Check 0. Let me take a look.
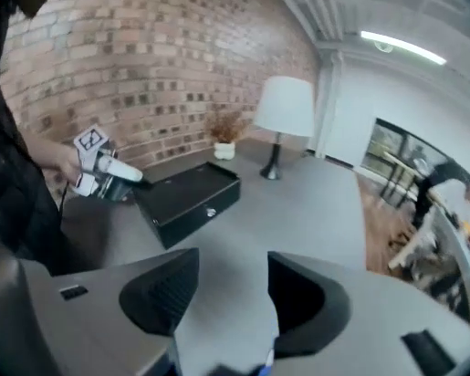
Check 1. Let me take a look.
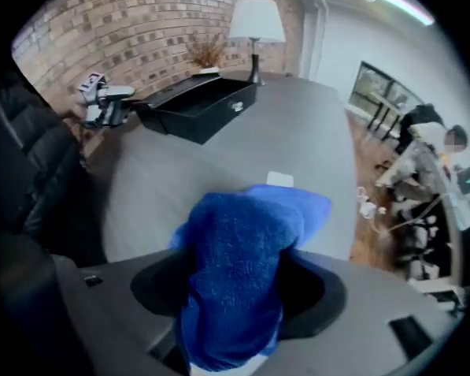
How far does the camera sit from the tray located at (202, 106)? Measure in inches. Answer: 11.7in
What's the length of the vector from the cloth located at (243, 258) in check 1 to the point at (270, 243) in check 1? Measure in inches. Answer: 0.8in
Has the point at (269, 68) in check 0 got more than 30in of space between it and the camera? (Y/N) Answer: Y
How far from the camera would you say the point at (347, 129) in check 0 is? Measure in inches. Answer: 94.0in
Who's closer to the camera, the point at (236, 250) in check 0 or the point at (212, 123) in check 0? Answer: The point at (236, 250) in check 0
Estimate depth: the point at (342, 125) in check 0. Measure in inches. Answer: 95.6in
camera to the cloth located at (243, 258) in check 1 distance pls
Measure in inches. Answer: 2.7in
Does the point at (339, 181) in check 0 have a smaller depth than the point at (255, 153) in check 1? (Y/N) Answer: N
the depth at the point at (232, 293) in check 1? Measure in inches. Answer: 2.4in
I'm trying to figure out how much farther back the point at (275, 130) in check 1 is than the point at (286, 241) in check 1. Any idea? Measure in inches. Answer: 6.2in
